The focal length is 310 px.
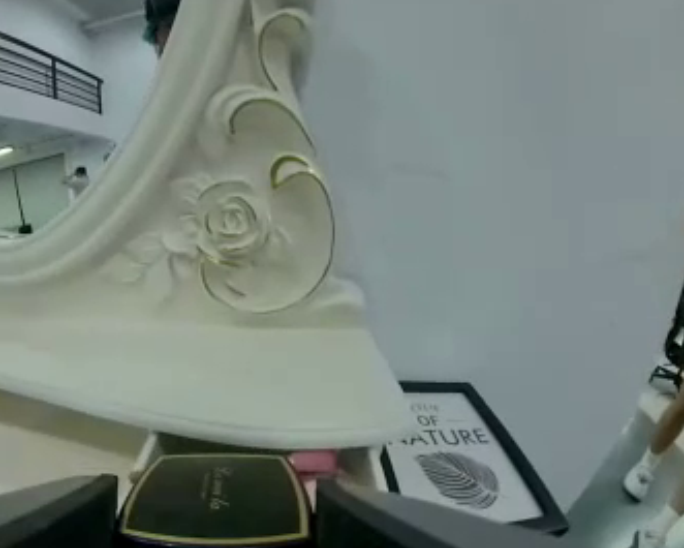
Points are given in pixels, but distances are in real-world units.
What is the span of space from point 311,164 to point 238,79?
87mm

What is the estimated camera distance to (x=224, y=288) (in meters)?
0.259

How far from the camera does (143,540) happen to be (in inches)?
2.37

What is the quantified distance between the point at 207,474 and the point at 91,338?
214mm

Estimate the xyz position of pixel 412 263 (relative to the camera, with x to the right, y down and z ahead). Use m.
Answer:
(0.068, -0.010, 0.320)

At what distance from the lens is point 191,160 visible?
22.9cm

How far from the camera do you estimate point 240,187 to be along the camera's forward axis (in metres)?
0.239

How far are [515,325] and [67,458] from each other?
18.96 inches

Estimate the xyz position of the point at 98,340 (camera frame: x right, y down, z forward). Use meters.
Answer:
(-0.211, 0.054, 0.213)

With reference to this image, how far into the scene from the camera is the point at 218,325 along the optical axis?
26.8cm

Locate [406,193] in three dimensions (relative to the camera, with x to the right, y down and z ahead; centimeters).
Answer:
(5.9, -7.2, 29.8)

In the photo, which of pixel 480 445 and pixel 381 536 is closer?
pixel 381 536

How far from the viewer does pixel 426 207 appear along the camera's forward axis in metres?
0.306

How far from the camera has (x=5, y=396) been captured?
0.657ft

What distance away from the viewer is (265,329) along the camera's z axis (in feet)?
0.897

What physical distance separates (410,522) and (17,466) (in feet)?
1.030

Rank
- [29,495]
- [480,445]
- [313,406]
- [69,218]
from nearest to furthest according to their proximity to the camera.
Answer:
[29,495] < [313,406] < [69,218] < [480,445]

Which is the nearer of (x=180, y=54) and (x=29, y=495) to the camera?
(x=29, y=495)

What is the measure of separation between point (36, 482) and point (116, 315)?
0.581ft

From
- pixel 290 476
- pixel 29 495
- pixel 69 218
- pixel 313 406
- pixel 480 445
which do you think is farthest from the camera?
pixel 480 445

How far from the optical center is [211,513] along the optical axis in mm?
78

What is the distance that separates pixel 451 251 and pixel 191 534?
312mm
